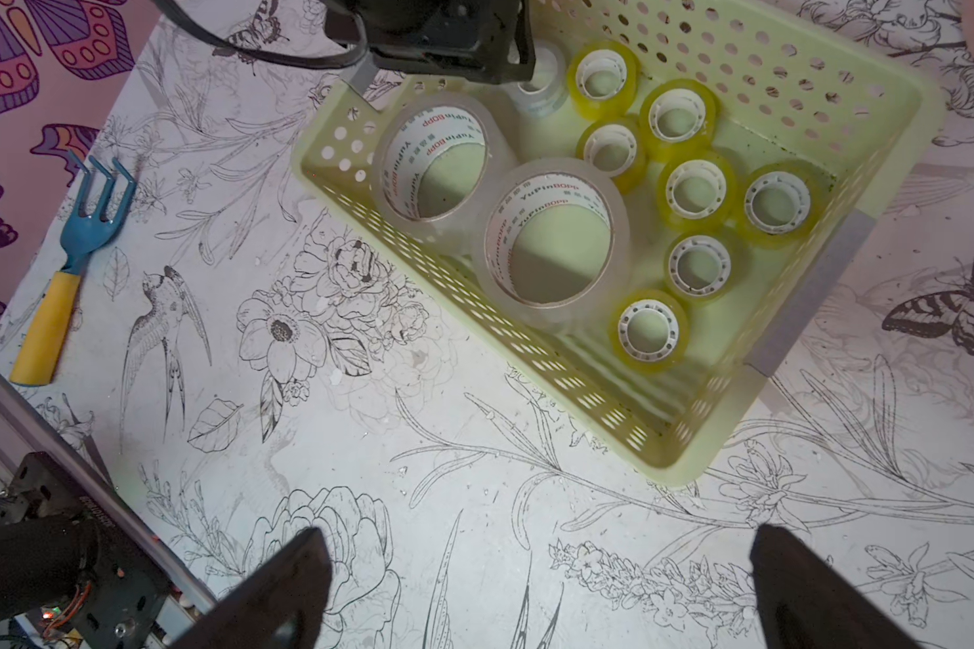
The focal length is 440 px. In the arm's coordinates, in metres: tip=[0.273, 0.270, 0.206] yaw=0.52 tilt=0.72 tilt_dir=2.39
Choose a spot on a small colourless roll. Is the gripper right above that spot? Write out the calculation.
Small colourless roll: at (542, 99)
Spot straight below the gripper: (622, 462)
Error right in the picture ~ -0.049 m
Error up in the picture ~ 0.240 m
Picture right, in the arm's axes = (cos(yaw), sin(yaw)) = (cos(0.52), sin(0.52)) = (0.868, 0.497)
Picture up, in the arm's axes = (-sin(yaw), cos(yaw)) = (-0.497, 0.868)
Move = error right * picture right + error up * picture up = -0.049 * (0.868, 0.497) + 0.240 * (-0.497, 0.868) = (-0.162, 0.184) m
Target = tip + move = (0.273, 0.270) + (-0.162, 0.184) = (0.111, 0.454) m
Length of the move = sqrt((-0.162)**2 + 0.184**2) = 0.245 m
Lined up (within 0.02 m)? 0.245 >= 0.02, so no
